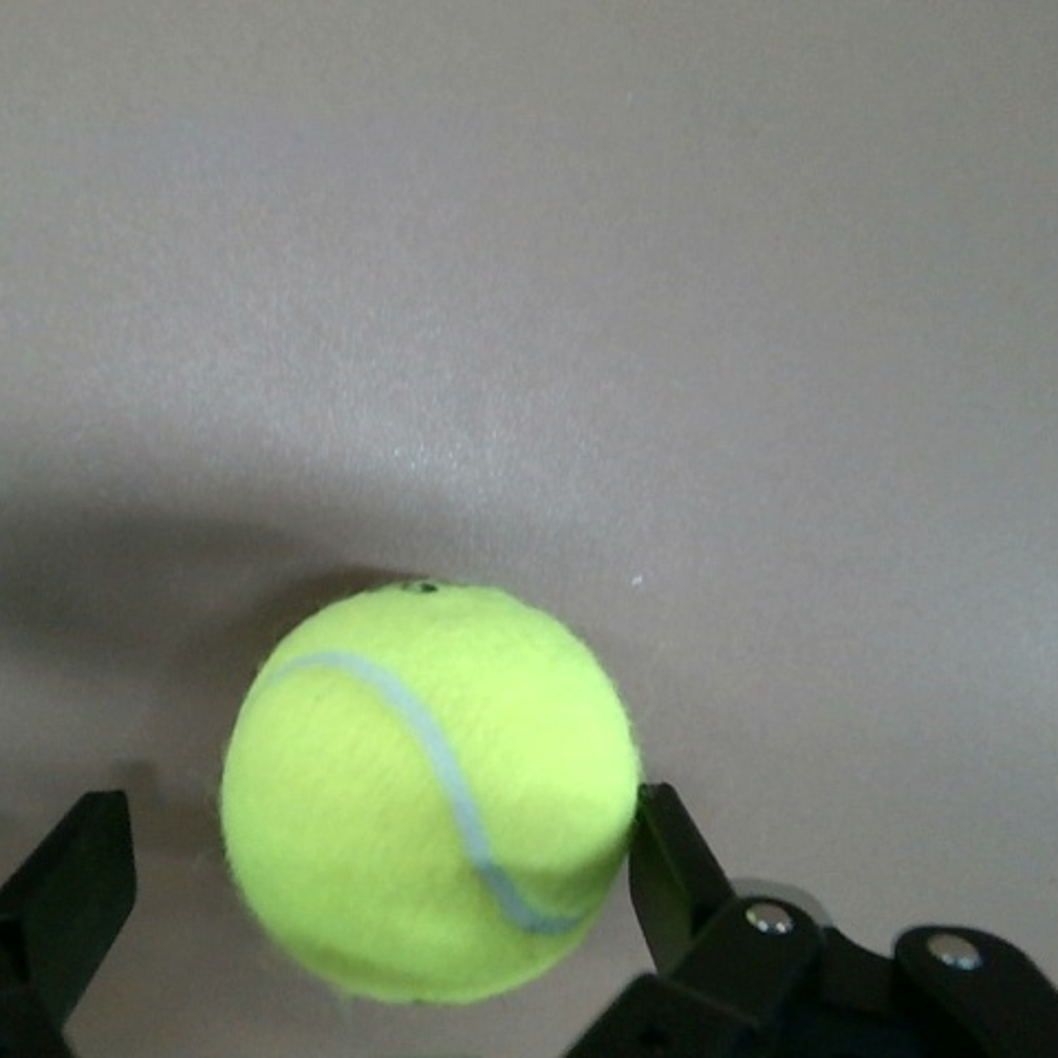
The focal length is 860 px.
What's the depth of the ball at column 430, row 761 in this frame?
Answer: 12.0 centimeters
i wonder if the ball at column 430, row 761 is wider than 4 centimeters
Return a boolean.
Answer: true
